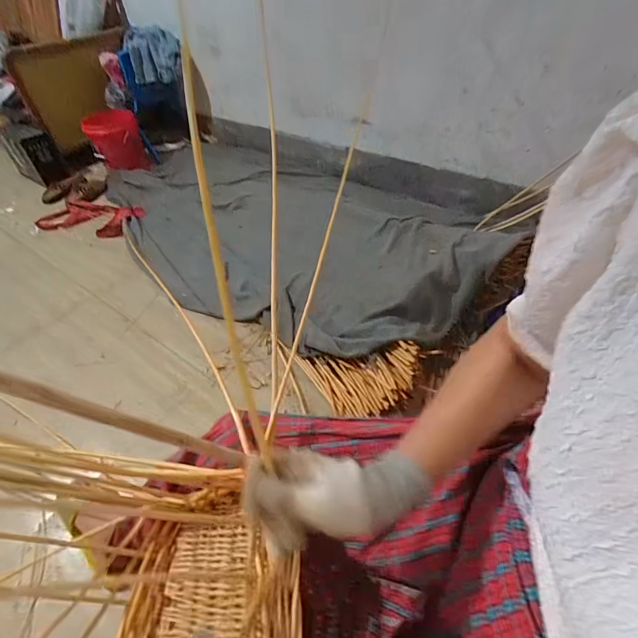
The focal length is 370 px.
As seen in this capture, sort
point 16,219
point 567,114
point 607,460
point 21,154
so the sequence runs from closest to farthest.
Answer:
point 607,460 < point 567,114 < point 16,219 < point 21,154

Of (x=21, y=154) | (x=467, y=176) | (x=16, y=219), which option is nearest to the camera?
(x=467, y=176)

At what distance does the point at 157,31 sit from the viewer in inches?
57.94

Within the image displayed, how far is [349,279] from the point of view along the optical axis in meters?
1.094

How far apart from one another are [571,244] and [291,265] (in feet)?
3.167

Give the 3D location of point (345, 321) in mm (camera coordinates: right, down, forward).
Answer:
(76, 6, 1053)

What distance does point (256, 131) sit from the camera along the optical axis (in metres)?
1.778

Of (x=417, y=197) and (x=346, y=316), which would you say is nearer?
(x=346, y=316)

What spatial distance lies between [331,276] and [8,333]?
1.000 metres

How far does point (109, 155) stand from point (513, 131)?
1729 mm

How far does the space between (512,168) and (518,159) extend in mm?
36

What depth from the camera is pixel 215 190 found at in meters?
1.562

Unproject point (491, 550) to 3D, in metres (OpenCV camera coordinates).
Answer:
(0.161, 0.216, 0.344)

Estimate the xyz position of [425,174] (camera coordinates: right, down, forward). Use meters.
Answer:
(0.418, -0.568, 1.445)

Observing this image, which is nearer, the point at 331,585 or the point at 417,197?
the point at 331,585

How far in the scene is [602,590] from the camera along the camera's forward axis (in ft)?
0.644

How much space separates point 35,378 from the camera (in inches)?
39.15

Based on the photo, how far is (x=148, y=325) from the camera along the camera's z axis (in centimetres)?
113.4

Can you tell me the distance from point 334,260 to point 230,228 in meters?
0.448

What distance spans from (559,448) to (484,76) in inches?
54.92

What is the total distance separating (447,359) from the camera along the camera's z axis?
3.283 ft

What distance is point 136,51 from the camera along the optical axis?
1.586m

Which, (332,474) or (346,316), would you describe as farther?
(346,316)
